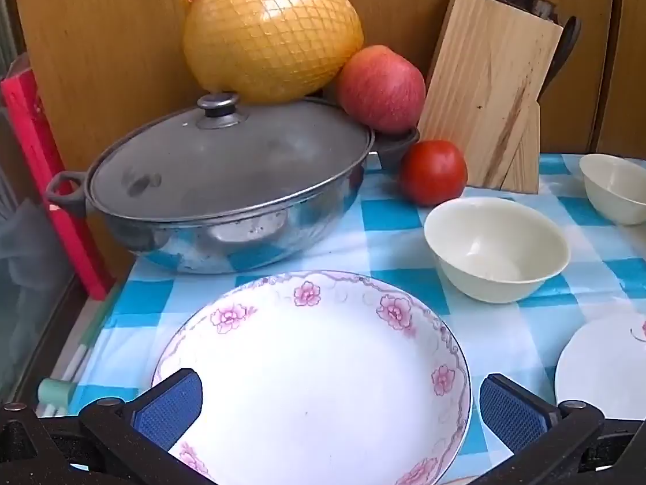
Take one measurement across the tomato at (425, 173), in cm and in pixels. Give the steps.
Real span ≈ 6.7 cm
Edge pixels: (399, 174), (467, 172)
Span in the image = sqrt((467 - 399)^2 + (174 - 172)^2) = 68 px
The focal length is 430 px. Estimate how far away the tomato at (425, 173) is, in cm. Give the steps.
Depth = focal length * real span / span in the image = 430 * 6.7 / 68 = 42.4 cm
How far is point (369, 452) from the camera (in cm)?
22.3
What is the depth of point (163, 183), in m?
0.30
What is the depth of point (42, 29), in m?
0.38
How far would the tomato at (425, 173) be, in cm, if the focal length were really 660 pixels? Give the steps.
Depth = focal length * real span / span in the image = 660 * 6.7 / 68 = 65.0 cm
